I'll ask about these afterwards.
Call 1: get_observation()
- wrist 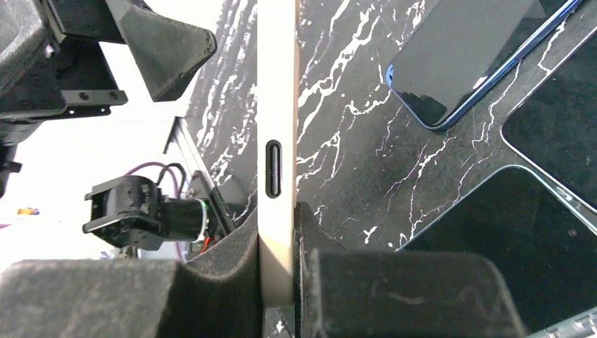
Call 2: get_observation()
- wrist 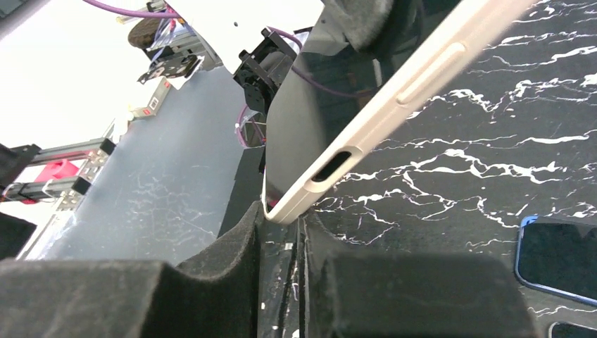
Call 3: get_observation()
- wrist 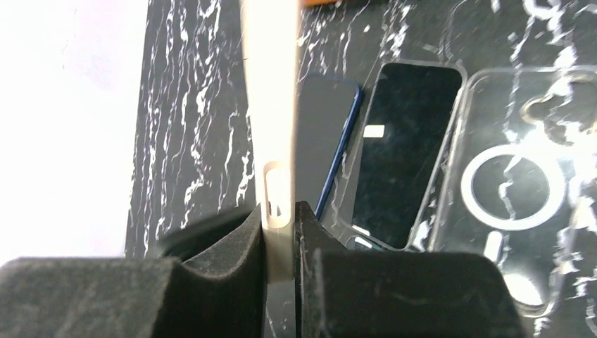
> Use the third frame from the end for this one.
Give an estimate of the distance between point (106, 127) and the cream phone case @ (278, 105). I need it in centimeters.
62.4 cm
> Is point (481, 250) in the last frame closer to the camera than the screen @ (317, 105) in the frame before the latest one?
no
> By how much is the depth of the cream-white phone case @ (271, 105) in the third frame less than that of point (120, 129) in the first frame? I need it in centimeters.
52.1 cm
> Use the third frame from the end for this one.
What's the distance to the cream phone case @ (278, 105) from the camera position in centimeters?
9.7 cm
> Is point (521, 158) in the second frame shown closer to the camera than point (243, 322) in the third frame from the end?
no
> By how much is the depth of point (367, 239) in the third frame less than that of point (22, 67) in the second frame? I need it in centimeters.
127.2 cm
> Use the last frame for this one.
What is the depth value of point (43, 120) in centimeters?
55.3 cm
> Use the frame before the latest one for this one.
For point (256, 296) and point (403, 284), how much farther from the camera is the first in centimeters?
6.2 cm
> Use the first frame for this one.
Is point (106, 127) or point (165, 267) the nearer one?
point (165, 267)
